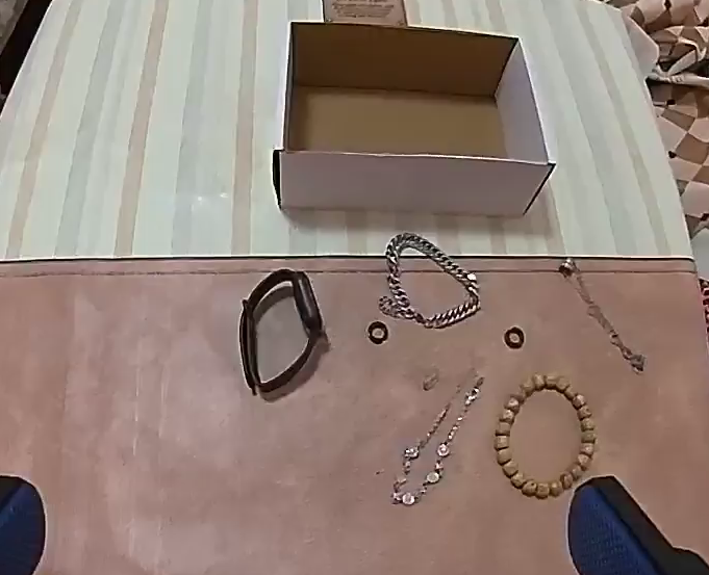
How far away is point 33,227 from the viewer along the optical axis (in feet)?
1.386

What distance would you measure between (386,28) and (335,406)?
0.269 m

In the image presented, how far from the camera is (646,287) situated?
449mm

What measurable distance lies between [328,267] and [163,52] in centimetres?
24.4

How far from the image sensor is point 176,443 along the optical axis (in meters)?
0.373

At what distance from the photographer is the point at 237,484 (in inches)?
14.42

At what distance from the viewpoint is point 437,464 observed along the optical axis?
38.2cm

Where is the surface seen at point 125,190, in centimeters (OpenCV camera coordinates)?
(-16.6, -7.1, 44.1)

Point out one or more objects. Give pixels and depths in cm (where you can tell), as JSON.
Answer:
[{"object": "black wristband", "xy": [280, 331], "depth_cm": 41.0}, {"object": "open white cardboard box", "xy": [408, 180], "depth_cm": 41.5}, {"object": "crystal chain", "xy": [439, 443]}, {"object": "pendant", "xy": [606, 313], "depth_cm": 43.6}, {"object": "thick silver chain bracelet", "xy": [429, 282]}, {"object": "wooden bead bracelet", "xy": [546, 438]}]

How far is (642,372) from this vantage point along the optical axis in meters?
0.421

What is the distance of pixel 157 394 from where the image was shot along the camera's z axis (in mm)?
384

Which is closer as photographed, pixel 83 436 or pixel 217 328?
pixel 83 436

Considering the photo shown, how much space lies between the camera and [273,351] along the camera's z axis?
1.323 feet

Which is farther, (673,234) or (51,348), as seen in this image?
(673,234)

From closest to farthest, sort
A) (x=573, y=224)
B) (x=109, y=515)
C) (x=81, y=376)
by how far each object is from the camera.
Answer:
(x=109, y=515) → (x=81, y=376) → (x=573, y=224)

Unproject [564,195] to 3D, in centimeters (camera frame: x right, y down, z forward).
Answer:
(16.4, -7.1, 47.5)

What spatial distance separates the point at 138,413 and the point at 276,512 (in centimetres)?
10.5

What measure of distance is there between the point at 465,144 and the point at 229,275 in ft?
0.682
